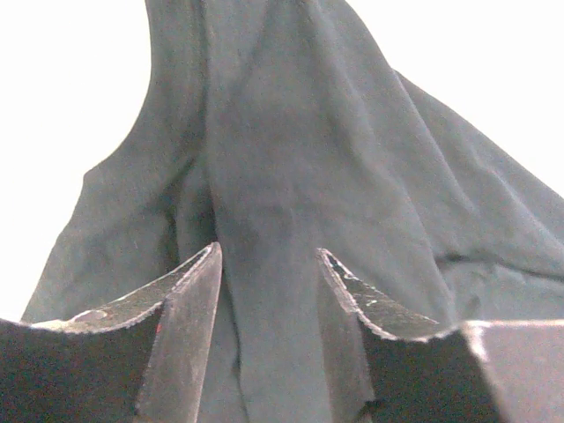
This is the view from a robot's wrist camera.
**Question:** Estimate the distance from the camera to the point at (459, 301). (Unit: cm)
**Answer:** approximately 28.3 centimetres

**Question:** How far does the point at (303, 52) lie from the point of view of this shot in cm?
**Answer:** approximately 19.1 centimetres

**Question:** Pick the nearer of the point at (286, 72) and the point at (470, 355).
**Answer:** the point at (470, 355)

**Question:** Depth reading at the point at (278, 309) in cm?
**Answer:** approximately 21.4 centimetres

